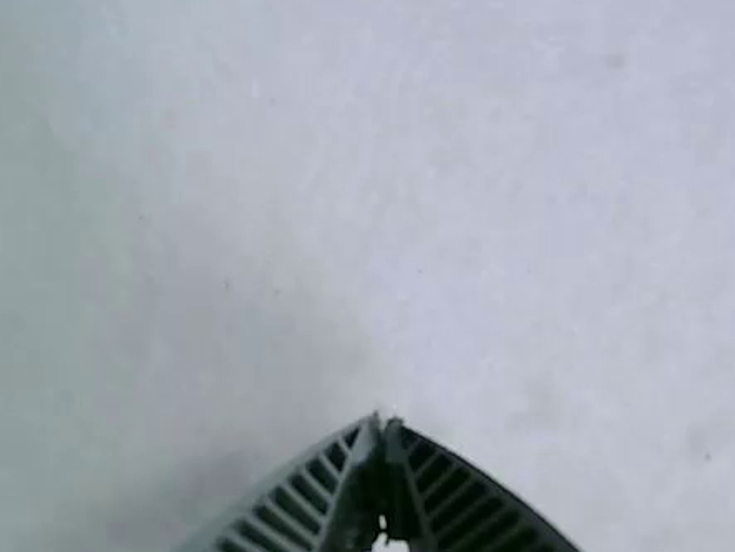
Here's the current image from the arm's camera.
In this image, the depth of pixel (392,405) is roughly 0.15 metres.
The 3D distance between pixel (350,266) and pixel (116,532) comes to 0.07 metres.
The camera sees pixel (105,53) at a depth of 0.16 metres.
